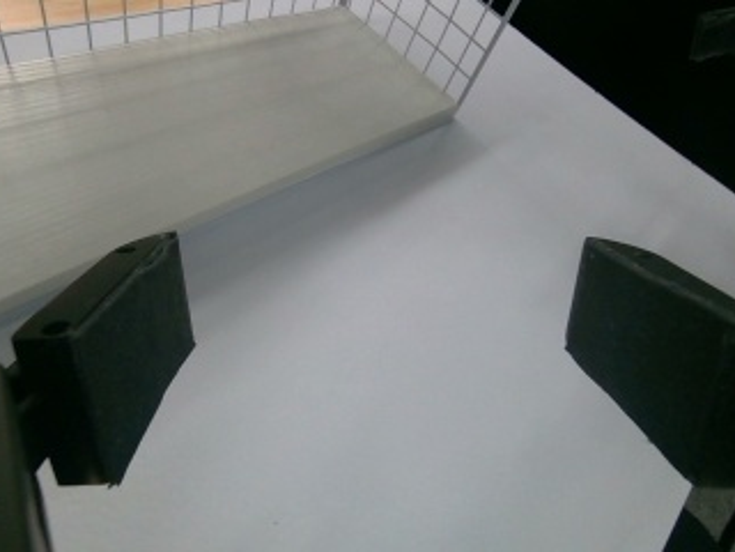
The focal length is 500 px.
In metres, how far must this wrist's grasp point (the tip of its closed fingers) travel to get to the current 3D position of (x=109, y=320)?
0.05

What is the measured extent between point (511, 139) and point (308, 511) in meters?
0.36

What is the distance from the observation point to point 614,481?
281 millimetres

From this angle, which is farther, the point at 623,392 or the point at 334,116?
the point at 334,116

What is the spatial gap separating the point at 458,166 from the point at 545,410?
200 mm

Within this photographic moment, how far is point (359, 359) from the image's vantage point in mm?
271

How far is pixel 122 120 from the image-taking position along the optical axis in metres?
0.29

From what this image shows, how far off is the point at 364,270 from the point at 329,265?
0.02 meters

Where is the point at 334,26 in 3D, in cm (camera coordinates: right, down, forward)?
(-2.9, -21.8, 43.4)

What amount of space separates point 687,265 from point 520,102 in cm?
21.2

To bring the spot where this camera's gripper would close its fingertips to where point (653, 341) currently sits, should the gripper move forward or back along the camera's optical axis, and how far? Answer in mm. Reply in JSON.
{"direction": "back", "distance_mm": 23}

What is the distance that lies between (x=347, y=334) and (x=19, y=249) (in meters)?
0.17

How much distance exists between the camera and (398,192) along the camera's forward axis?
1.184 feet

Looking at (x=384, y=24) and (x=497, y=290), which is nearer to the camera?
(x=497, y=290)

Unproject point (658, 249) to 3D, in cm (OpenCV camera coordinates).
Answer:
(24.4, -2.2, 42.8)

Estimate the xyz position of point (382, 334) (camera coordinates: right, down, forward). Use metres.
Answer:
(0.008, 0.033, 0.286)

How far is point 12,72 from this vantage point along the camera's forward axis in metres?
0.29

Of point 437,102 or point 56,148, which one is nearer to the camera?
point 56,148

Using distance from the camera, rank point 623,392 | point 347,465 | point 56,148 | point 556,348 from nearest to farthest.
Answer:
1. point 623,392
2. point 347,465
3. point 56,148
4. point 556,348

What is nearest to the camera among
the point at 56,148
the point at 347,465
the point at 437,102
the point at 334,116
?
the point at 347,465

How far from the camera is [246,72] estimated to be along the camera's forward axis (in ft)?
1.17

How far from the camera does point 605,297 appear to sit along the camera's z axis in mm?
95

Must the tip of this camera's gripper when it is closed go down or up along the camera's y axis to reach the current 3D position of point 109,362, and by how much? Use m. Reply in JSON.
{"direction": "down", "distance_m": 0.018}

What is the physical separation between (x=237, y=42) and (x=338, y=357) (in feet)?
0.86

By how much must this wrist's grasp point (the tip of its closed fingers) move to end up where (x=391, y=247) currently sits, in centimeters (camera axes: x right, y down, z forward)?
(1.5, -1.4, 21.9)

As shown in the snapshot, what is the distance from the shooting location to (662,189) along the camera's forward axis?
48.7 cm

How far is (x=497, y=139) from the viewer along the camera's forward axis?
44.4 cm
